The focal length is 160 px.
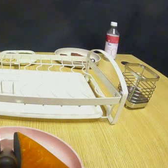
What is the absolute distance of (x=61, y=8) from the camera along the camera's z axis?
0.722 m

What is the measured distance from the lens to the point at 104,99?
0.956 ft

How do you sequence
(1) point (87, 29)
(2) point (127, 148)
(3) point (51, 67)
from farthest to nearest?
(1) point (87, 29) > (3) point (51, 67) > (2) point (127, 148)

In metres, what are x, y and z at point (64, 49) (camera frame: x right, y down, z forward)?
(-0.085, -0.184, 0.731)

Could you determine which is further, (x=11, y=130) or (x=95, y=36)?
(x=95, y=36)

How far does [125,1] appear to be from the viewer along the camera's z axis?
805mm

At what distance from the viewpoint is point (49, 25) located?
74.8 cm

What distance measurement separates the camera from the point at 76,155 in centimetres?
20.3

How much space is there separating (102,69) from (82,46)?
0.943 feet

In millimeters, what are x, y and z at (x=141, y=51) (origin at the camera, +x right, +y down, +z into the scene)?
(397, -215, 994)

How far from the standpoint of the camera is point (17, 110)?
299 mm

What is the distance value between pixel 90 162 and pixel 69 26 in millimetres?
731

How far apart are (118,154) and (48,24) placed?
0.722 metres

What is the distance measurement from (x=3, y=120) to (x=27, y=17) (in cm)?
63.0

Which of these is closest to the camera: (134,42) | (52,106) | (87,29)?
(52,106)

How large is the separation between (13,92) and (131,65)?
0.331 m

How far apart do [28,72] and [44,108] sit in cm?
20.2

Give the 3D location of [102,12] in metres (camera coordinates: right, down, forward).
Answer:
(0.141, -0.421, 0.799)

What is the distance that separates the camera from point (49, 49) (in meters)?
0.810

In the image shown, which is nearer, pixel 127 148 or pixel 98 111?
pixel 127 148

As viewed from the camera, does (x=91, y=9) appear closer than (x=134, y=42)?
Yes

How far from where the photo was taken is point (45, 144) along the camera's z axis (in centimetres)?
22.4

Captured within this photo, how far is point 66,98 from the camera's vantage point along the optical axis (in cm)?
27.3
